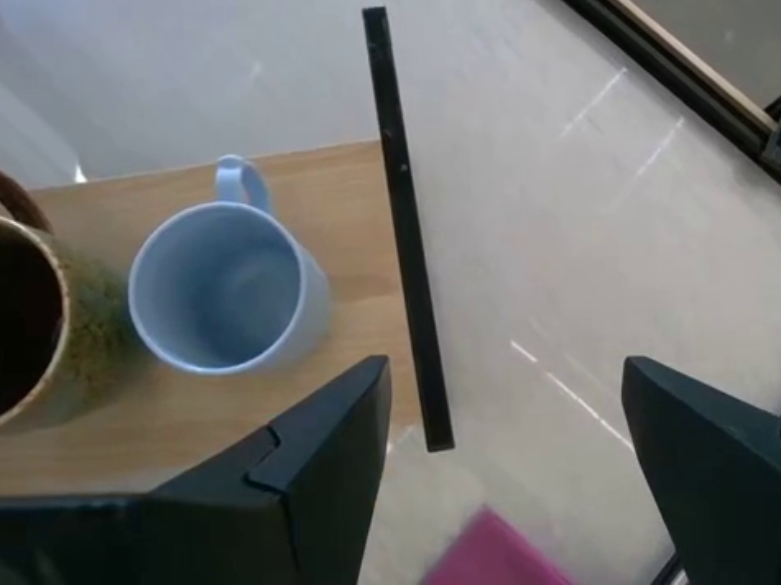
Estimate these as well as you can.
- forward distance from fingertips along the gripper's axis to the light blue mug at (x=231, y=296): 23.2 centimeters
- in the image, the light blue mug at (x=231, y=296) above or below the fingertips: above
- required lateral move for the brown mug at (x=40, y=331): left
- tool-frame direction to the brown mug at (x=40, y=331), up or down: down
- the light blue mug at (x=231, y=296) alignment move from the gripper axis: 17.0 centimeters left, then 7.2 centimeters down
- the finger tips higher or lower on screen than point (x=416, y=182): lower
